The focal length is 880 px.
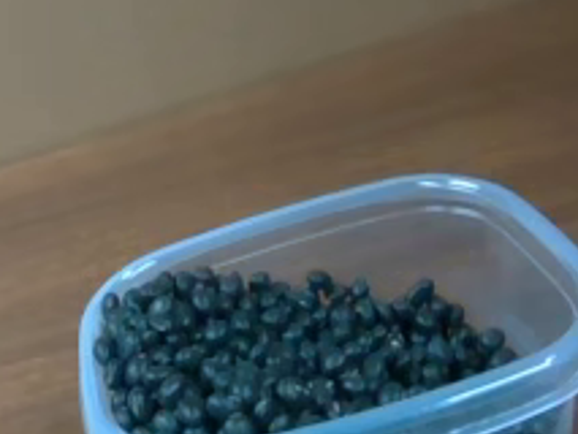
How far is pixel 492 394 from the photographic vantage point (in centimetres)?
25.6

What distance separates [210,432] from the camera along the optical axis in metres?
0.28

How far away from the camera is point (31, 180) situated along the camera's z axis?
589mm

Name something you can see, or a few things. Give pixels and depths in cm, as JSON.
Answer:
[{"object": "beads", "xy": [299, 351], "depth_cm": 30.5}, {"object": "tub", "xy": [568, 316], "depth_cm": 29.2}]

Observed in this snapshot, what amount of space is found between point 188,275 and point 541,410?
0.13m

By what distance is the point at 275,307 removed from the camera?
0.32m

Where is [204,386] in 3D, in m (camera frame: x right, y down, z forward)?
(-0.028, 0.055, 0.293)

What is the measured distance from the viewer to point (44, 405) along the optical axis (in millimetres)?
393

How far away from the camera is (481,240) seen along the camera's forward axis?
33.9 centimetres

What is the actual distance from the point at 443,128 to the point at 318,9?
0.14m

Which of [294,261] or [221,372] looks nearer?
[221,372]

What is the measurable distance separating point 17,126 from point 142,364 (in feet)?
1.20

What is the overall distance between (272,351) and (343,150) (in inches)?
9.79

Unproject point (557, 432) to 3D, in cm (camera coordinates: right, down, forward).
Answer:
(7.4, 6.2, 28.5)

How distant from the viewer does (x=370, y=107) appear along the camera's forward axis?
57.3cm

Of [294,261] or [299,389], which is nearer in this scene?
[299,389]

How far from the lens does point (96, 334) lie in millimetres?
309
